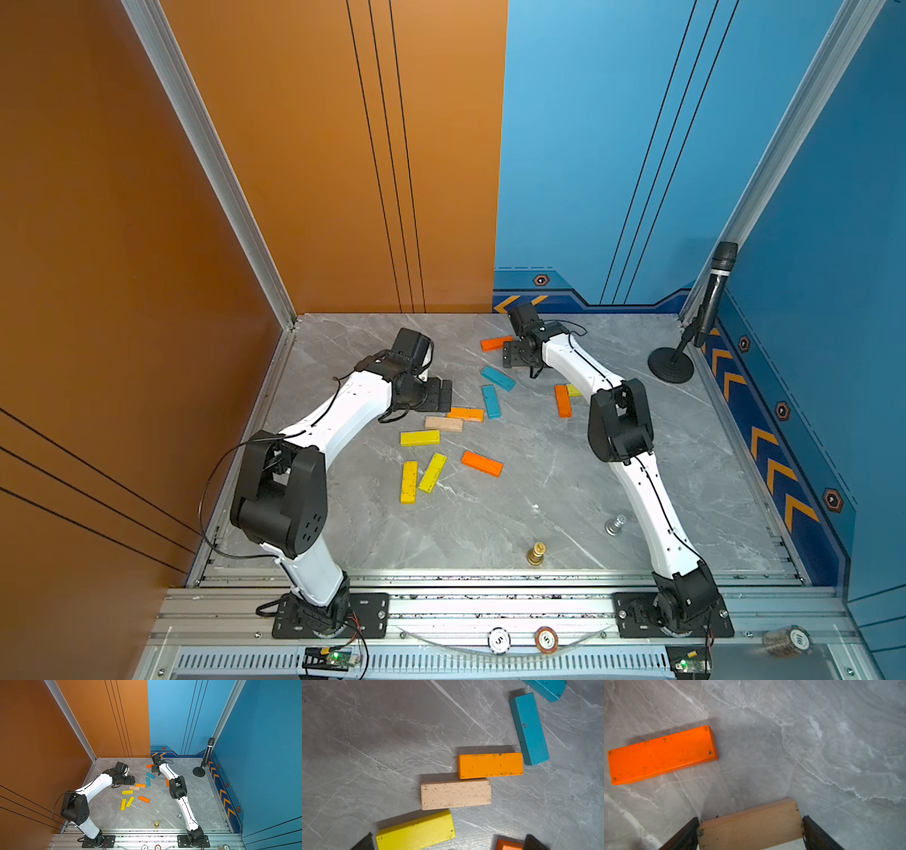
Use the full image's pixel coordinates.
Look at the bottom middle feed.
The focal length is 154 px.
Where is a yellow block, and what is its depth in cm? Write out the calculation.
Position in the image: (415, 834)
Edges: (378, 847), (453, 823)
Apparent size = sqrt((453 - 378)^2 + (847 - 823)^2) = 79 px
Actual size: about 8.7 cm
Distance from the camera = focal length * actual size / apparent size = 154 * 8.7 / 79 = 17.0 cm
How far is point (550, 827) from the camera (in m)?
0.227
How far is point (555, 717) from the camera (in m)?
0.230
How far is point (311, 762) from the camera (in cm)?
17.3
